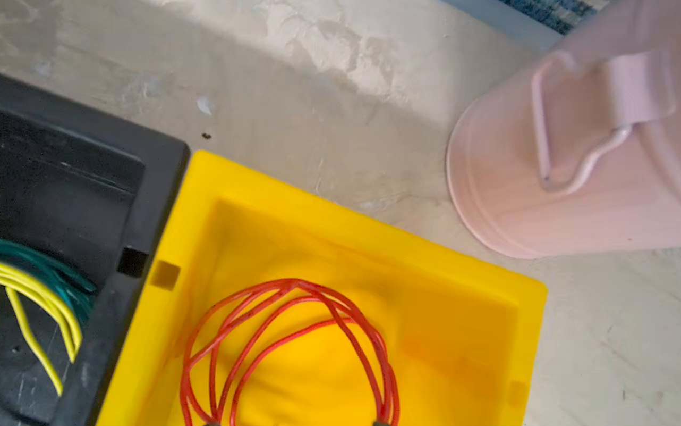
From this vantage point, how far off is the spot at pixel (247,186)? I'd say 10.3 cm.
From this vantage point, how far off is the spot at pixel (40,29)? I'd say 16.2 cm.
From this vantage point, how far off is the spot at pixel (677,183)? I'd say 11.7 cm.
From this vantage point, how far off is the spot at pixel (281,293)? I'd say 15.7 cm.
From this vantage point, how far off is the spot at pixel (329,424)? I'd say 17.2 cm.
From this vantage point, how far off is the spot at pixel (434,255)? I'd say 11.8 cm.
